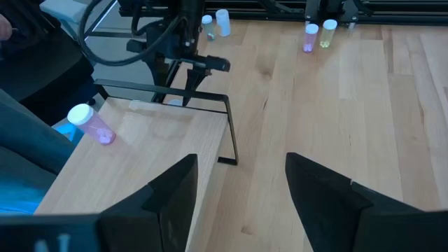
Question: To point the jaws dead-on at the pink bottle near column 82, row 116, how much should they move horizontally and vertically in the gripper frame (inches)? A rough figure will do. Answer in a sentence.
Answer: To center the pink bottle near column 82, row 116 on the tool axis, the gripper moves 7 inches left and 1 inch down.

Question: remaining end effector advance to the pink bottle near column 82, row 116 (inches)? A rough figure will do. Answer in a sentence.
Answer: Projected onto the approach axis, the distance from the fingertips to the pink bottle near column 82, row 116 comes to 6 inches.

